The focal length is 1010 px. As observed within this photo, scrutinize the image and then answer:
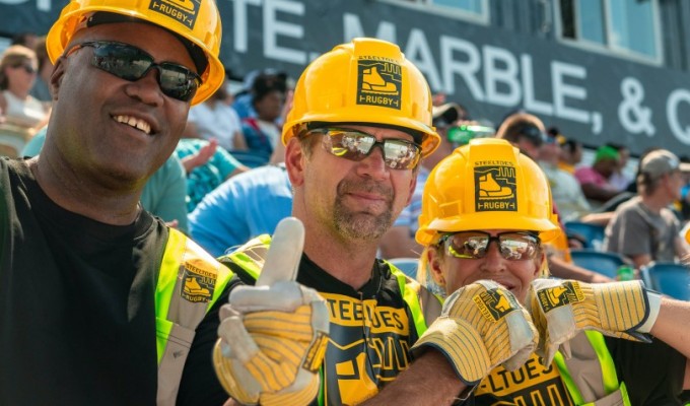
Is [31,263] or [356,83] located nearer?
[31,263]

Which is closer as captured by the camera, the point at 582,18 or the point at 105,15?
the point at 105,15

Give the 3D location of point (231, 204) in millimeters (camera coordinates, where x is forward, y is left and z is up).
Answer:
(5496, 617, -8)

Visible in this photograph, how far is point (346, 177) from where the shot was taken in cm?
338

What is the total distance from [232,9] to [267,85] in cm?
311

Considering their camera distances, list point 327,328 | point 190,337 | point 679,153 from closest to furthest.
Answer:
point 327,328 < point 190,337 < point 679,153

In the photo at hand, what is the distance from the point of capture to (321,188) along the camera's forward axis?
342cm

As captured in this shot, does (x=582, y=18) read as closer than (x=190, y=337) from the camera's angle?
No

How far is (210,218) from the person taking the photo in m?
5.52

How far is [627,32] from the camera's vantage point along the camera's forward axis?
56.8ft

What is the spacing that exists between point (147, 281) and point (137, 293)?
0.16 ft

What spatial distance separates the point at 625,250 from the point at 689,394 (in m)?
5.47

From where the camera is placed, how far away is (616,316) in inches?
134

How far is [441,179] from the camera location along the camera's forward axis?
4246 millimetres

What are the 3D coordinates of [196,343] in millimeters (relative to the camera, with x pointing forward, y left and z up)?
(2852, 421, -398)

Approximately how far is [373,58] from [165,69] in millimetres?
899

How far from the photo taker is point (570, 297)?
11.1ft

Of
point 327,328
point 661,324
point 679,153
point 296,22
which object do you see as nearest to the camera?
point 327,328

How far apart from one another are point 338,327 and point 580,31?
1413 centimetres

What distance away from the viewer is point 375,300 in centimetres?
340

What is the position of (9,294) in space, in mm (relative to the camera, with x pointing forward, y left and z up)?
(2629, 875, -240)

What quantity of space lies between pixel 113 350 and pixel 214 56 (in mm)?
1027

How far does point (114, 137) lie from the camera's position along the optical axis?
2.89m
